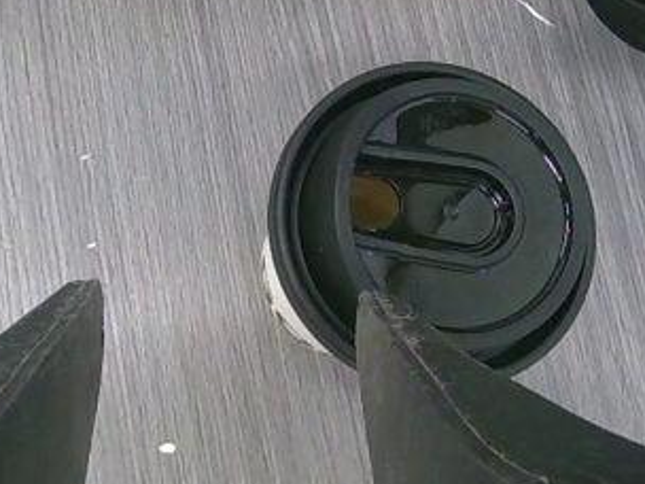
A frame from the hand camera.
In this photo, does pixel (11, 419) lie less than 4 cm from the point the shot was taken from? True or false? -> False
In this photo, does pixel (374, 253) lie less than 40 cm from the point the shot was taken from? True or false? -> True
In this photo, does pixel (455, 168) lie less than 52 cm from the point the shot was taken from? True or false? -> True
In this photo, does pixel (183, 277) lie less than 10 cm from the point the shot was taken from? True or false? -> False
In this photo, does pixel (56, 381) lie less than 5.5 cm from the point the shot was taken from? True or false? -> False
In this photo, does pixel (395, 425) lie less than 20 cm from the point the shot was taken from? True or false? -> True
